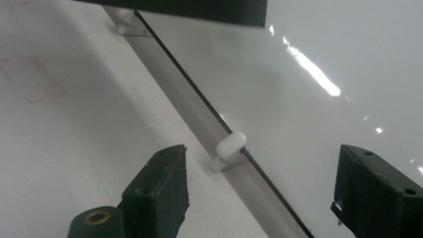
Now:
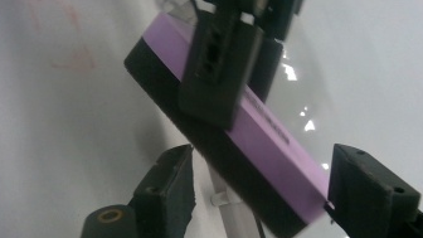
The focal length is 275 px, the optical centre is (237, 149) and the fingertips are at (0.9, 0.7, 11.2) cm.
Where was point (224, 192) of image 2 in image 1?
[220, 154]
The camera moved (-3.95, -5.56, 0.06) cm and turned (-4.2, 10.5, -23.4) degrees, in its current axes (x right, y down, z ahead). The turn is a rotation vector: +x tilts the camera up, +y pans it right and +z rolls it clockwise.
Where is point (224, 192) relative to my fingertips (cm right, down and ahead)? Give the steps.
Same point in image 1: (220, 154)
Lens distortion: small
Corrected for the turn = (220, 154) rotated by (4.2, -10.5, 23.4) degrees = (173, 116)
Disparity in y = 116 - 192 = -76 px
Pixels from centre = 116 - 149 = -33 px
Depth = (focal length * move down - pixels from centre * move ahead) / disparity = (275 * (-5.56) - (-33) * 0.06) / (-76) = (-1529 - (-1.98)) / (-76) = -1527.02 / (-76) = 20.1 cm
Right of the camera = (x - centre x) * depth / focal length = (224 - 237) * 20.1 / 275 = -1.0 cm
Down from the camera = (y - centre y) * depth / focal length = (192 - 149) * 20.1 / 275 = 3.1 cm
Offset = (right, down, depth) - fingertips = (-1.0, 3.1, 20.1) - (0.9, 0.7, 11.2) = (-1.9, 2.4, 8.9) cm
Would the fingertips close on that exact spot? no
